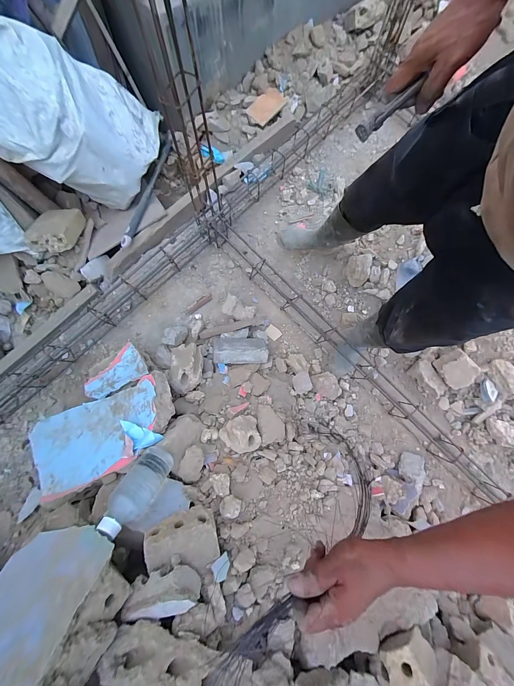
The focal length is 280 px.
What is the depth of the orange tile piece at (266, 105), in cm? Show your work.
Opposite edges: (251, 121), (280, 92)
Actual span ≈ 20.9 cm
Span in pixels = √((280 − 251)² + (121 − 92)²) = 41 px
Depth = focal length × actual span ÷ span in pixels = 280 × 20.9 ÷ 41 = 142.7 cm
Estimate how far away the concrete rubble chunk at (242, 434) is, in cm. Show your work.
Opposite edges: (218, 435), (260, 436)
Actual span ≈ 13.4 cm
Span in pixels = √((260 − 218)² + (436 − 435)²) = 42 px
Depth = focal length × actual span ÷ span in pixels = 280 × 13.4 ÷ 42 = 89.3 cm
